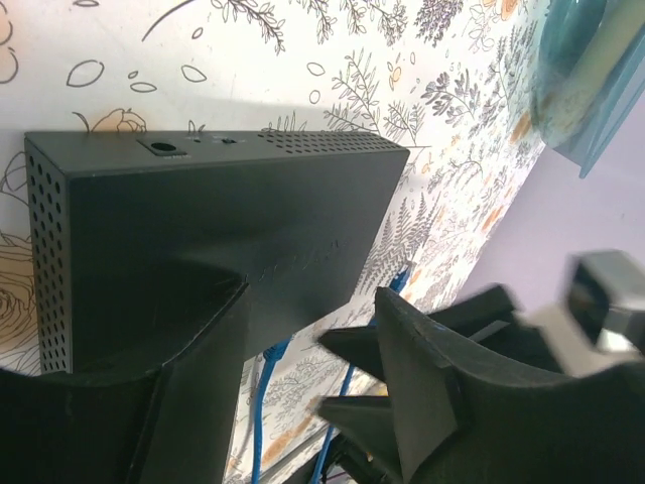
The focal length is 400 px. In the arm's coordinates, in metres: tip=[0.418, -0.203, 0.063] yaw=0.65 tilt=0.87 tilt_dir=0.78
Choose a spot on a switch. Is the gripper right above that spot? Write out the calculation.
Switch: pixel (221, 213)
Going straight down, the gripper lands at: (274, 268)
Error right in the picture: about -0.020 m
Error up in the picture: about 0.042 m
Picture right, in the arm's axes = (cos(yaw), sin(yaw)) = (cos(0.65), sin(0.65)) = (0.796, 0.605)
Picture up, in the arm's axes = (-sin(yaw), cos(yaw)) = (-0.605, 0.796)
Move = error right * picture right + error up * picture up = -0.020 * (0.796, 0.605) + 0.042 * (-0.605, 0.796) = (-0.041, 0.021) m
New position = tip + move = (0.418, -0.203) + (-0.041, 0.021) = (0.377, -0.182) m
Distance to move = sqrt((-0.041)^2 + 0.021^2) = 0.046 m
Lined up (within 0.02 m)? 0.046 >= 0.02, so no
